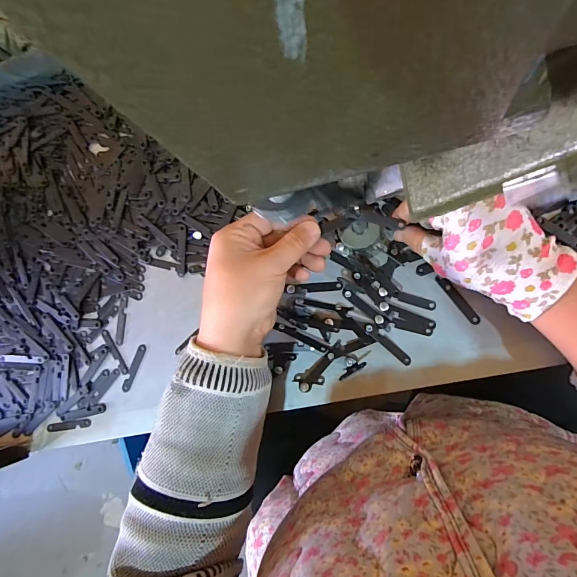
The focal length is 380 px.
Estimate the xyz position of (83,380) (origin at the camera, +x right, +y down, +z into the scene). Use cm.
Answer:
(-21.4, 9.9, 40.6)

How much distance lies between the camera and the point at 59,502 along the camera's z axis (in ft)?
4.436

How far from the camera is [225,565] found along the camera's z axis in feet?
0.936

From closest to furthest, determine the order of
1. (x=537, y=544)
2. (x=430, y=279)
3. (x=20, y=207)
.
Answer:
(x=537, y=544) → (x=430, y=279) → (x=20, y=207)

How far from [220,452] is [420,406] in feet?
0.847

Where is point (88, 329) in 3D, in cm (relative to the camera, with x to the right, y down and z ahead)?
(-21.0, 4.5, 41.0)

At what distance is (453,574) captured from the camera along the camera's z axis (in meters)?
0.189

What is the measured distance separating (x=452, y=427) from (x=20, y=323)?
1.486 ft

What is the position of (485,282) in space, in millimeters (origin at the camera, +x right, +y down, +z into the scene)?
(145, -4, 266)

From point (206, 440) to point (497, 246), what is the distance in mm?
248

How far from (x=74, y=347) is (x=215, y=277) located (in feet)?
0.746

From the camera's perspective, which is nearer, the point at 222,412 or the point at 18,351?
the point at 222,412

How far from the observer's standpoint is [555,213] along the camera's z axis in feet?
1.021

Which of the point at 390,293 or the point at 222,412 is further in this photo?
the point at 390,293

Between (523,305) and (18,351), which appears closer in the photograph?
(523,305)

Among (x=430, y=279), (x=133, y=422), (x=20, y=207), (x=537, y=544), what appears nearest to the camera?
(x=537, y=544)

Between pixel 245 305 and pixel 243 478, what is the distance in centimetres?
13.7

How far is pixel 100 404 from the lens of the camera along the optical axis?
0.402 meters

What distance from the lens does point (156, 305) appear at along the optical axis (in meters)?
0.398

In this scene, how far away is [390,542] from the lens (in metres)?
0.211

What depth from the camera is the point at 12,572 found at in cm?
139.0

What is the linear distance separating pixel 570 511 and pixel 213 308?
9.95 inches

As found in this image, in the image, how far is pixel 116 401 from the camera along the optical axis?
39.9 cm
